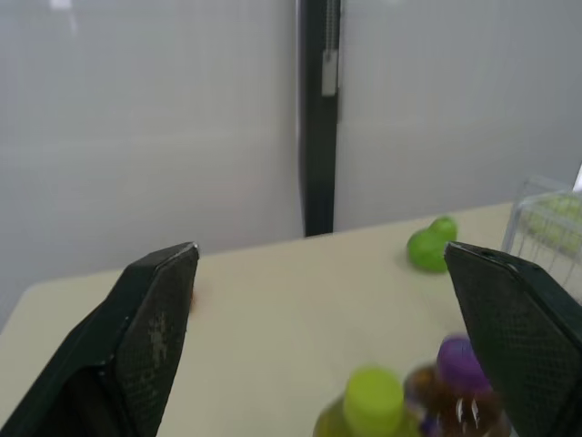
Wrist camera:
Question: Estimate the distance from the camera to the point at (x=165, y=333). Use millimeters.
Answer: 75

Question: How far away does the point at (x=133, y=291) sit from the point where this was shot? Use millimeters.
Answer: 68

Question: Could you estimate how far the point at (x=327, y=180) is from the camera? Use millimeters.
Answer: 776

